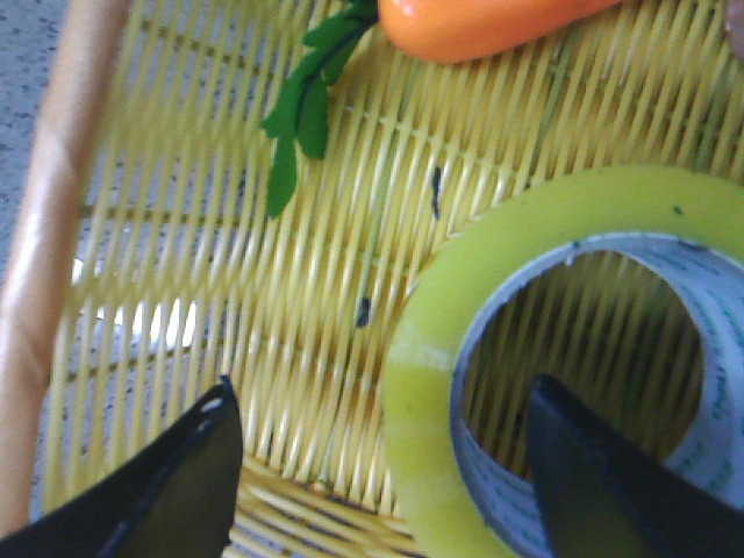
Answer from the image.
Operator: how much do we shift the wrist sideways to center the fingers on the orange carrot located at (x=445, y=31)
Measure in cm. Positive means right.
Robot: 1.9
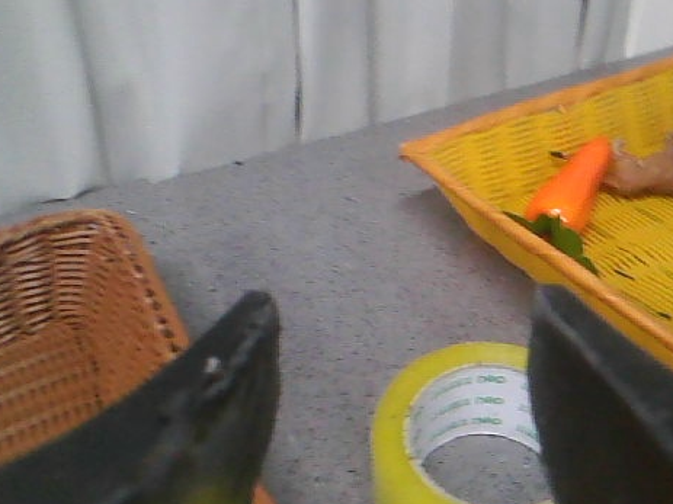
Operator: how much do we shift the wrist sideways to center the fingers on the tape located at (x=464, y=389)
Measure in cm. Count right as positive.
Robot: 3.7
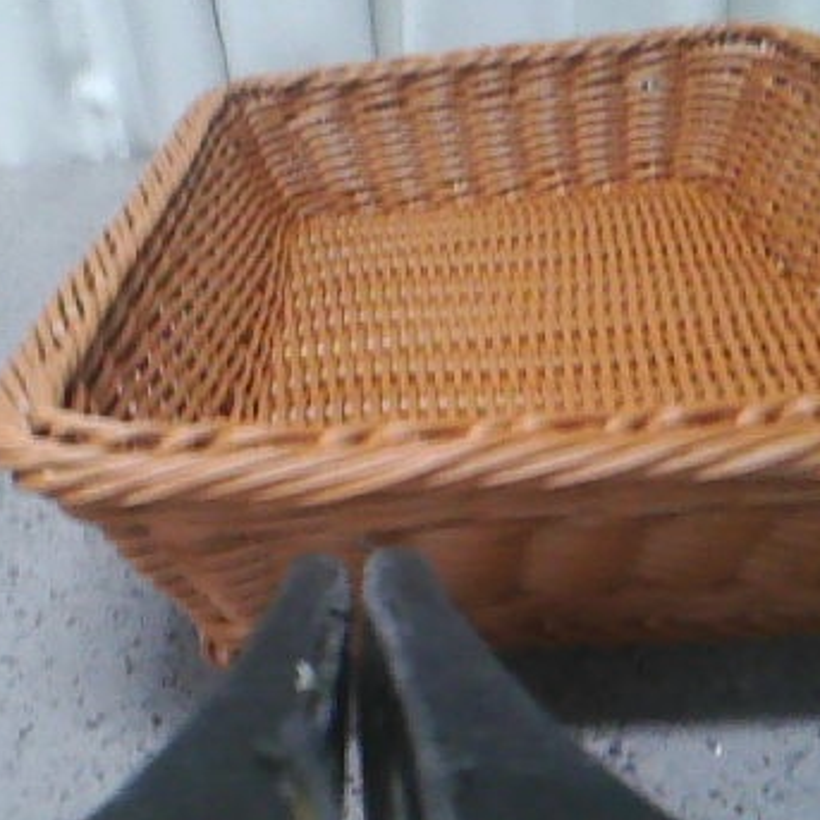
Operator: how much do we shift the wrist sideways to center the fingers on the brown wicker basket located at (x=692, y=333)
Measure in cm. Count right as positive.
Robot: 10.7
